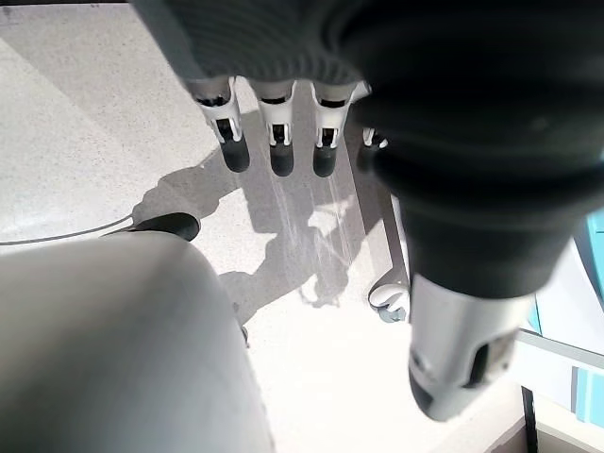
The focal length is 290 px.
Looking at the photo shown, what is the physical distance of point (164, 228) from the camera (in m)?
0.569

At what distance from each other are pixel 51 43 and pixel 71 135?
15.4cm

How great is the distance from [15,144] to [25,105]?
0.229 feet

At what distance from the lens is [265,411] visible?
698mm

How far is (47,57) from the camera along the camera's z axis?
19.80 inches

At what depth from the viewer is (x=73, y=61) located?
51.7 cm

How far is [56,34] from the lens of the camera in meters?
0.505

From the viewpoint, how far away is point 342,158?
28.42 inches

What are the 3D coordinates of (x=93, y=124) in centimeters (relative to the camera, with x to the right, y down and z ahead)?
(-37.4, -22.8, 53.6)

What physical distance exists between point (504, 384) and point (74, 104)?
142.3cm

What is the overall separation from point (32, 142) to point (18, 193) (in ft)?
0.305

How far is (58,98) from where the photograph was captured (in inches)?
20.21

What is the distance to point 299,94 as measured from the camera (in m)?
0.672

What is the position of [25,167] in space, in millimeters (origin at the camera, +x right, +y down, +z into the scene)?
(-470, -139, 501)

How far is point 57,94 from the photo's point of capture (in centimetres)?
51.2

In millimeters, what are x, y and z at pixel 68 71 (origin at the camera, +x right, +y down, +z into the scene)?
(-406, -314, 516)

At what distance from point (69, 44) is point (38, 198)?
277 millimetres
